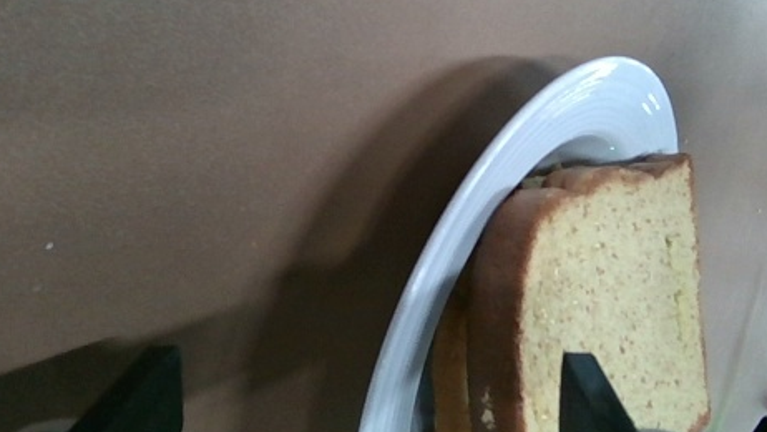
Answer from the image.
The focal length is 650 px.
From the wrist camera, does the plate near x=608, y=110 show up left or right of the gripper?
For the plate near x=608, y=110, it's right.
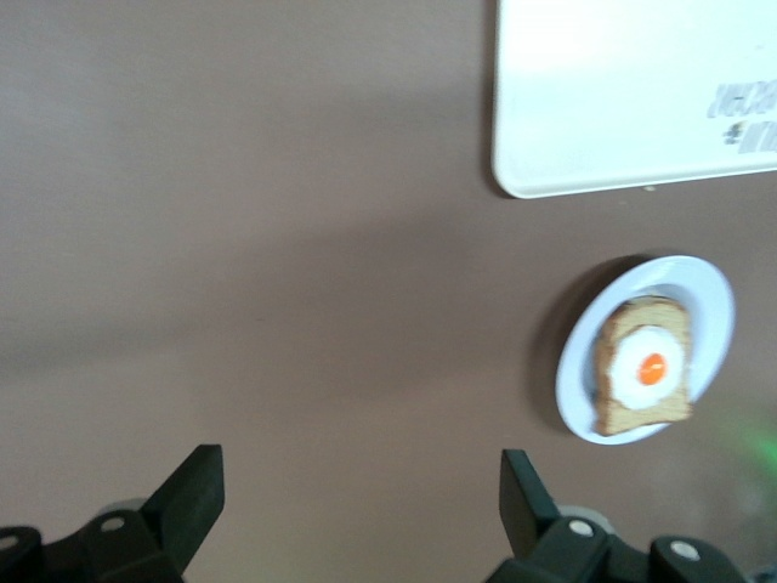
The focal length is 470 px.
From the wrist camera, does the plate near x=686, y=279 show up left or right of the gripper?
For the plate near x=686, y=279, it's right.
